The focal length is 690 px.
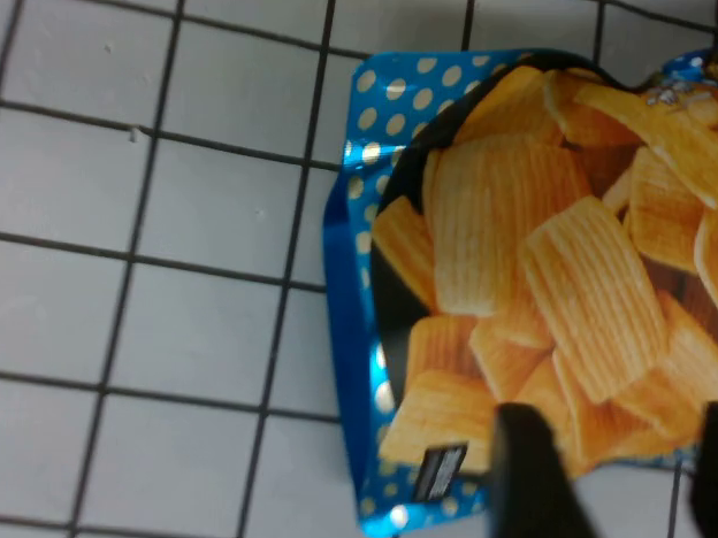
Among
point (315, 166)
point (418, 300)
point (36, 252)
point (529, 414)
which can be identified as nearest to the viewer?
point (529, 414)

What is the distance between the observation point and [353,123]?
0.631 ft

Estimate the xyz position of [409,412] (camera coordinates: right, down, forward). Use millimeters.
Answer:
(13, 38, 184)

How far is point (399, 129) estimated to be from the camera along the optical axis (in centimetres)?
19.8

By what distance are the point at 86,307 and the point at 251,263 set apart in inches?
2.05

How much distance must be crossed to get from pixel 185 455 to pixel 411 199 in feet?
0.35

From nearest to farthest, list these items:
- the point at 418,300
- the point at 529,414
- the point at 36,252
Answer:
the point at 529,414
the point at 418,300
the point at 36,252

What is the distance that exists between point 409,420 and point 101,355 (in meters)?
0.10

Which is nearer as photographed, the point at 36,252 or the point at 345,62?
the point at 36,252

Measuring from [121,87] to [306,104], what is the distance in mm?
60

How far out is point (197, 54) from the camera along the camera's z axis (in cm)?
23.2

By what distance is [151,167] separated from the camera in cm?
22.4

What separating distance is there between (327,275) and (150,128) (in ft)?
0.24

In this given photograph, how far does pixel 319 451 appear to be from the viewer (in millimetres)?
224

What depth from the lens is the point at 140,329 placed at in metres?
0.22

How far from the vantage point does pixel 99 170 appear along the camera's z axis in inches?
8.69

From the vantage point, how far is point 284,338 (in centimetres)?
22.6

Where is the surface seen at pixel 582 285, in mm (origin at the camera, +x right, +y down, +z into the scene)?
(60, 4, 187)

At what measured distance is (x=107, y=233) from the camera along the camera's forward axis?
0.716ft

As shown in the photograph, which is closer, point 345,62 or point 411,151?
point 411,151

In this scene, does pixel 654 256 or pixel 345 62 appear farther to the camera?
pixel 345 62

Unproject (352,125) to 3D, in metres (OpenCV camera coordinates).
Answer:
(-0.002, -0.040, 0.193)

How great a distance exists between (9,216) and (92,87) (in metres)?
0.05
